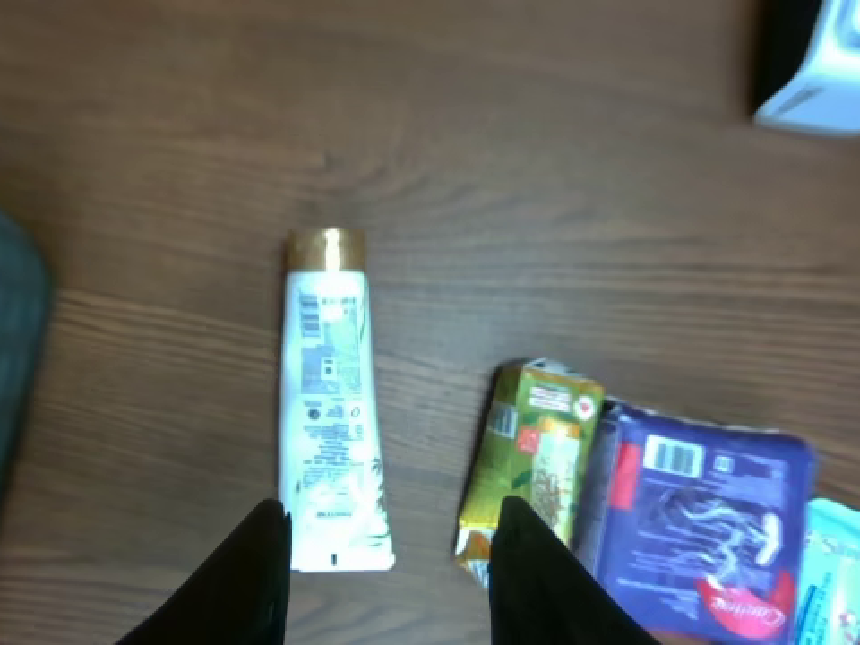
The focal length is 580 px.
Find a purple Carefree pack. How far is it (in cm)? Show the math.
Pixel: (710, 490)
Endpoints: (607, 513), (802, 541)
Span in pixels = √((802 − 607)² + (541 − 513)²) = 197 px
Actual span ≈ 11.8 cm
Depth = focal length × actual span / span in pixels = 580 × 11.8 / 197 = 34.7 cm
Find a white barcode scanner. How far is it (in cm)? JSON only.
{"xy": [857, 52], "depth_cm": 35.0}
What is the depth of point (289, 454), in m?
0.35
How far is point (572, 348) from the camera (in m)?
0.39
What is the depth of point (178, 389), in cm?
37.2
